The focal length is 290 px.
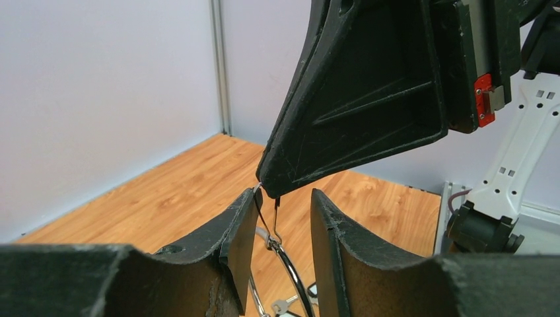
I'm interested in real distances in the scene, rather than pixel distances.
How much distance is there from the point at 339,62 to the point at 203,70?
858mm

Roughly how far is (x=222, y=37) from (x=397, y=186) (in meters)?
0.680

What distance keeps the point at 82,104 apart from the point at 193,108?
12.52 inches

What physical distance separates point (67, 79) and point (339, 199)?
634mm

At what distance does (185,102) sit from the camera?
85.6 cm

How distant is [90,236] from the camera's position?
55.8 centimetres

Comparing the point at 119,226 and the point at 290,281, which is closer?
the point at 290,281

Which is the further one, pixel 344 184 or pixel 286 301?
pixel 344 184

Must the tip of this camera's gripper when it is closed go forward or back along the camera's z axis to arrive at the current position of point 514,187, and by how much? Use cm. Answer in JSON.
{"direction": "forward", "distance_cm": 23.3}

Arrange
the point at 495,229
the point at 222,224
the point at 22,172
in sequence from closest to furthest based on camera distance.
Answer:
the point at 222,224 < the point at 495,229 < the point at 22,172

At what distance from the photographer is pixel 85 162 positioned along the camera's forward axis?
64.3 cm

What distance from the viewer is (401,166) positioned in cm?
79.5

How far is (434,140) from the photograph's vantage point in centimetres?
11.7

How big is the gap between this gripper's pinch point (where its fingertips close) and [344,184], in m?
0.605

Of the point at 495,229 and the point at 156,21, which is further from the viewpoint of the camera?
the point at 156,21

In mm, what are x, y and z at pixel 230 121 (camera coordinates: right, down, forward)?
(-196, -143, 1029)

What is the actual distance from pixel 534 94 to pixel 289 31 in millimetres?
591

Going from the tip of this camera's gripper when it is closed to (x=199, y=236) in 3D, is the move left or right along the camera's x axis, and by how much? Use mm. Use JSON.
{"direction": "left", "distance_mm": 24}

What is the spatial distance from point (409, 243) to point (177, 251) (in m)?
0.575

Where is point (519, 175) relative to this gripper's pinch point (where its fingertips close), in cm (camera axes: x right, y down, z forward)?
(31.5, 0.1, 22.8)

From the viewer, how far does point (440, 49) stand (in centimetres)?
10.2

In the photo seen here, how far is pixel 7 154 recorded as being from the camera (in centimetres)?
52.2

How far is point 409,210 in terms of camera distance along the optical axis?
2.128ft

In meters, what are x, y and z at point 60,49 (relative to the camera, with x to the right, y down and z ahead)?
(-0.437, -0.217, 0.549)

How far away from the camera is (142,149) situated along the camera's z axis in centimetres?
76.6

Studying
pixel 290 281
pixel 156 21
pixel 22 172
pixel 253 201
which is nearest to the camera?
pixel 253 201

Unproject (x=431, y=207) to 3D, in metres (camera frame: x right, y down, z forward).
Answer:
(0.340, 0.106, 0.660)
